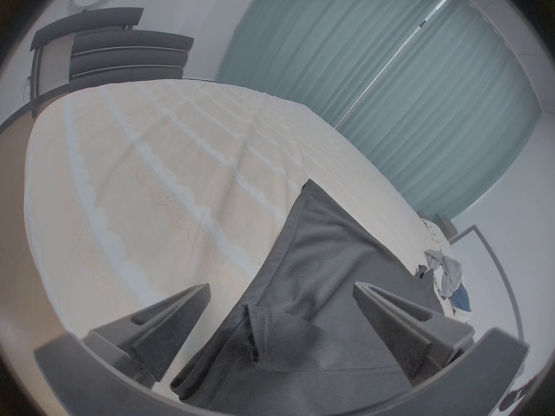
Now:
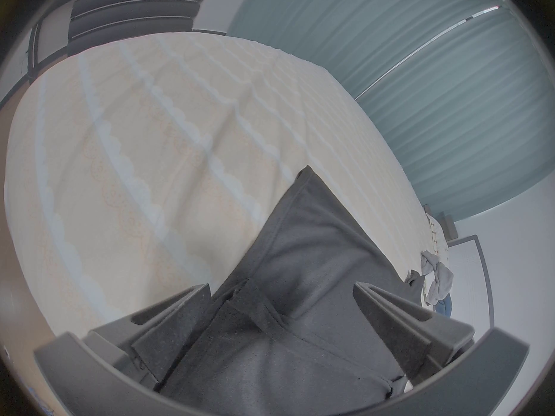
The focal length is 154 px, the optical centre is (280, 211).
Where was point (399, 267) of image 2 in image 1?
[405, 262]
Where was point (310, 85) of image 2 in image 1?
[296, 120]
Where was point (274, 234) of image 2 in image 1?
[294, 229]
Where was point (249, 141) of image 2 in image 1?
[261, 164]
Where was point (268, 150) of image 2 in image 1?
[277, 170]
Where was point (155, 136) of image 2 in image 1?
[190, 158]
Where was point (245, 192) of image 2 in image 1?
[266, 199]
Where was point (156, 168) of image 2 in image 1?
[196, 179]
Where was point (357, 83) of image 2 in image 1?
[335, 113]
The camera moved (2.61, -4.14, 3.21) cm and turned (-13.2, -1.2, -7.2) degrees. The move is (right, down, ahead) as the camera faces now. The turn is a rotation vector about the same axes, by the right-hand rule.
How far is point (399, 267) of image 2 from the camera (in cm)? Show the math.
Match in image 1: (405, 262)
Lens distortion: too large to triangulate
Estimated depth ≈ 32.0 cm
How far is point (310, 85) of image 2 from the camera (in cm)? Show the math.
Match in image 1: (296, 120)
Lens distortion: too large to triangulate
Estimated depth ≈ 41.3 cm
